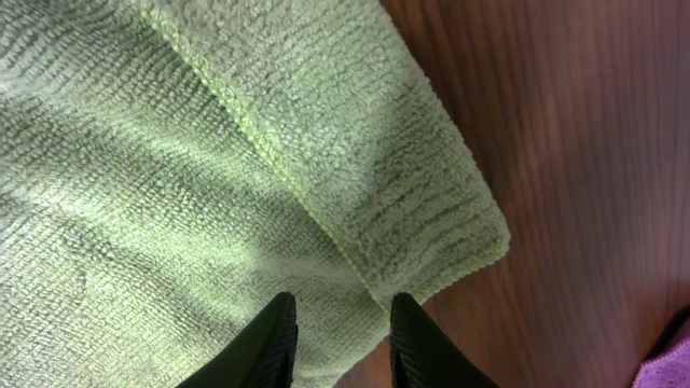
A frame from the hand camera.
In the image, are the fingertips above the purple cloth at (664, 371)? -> yes
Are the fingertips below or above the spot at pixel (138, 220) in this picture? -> below
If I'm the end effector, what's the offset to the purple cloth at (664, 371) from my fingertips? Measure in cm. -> right 21.6 cm, down 13.5 cm and forward 9.3 cm
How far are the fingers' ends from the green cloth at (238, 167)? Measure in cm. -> roughly 5.0 cm
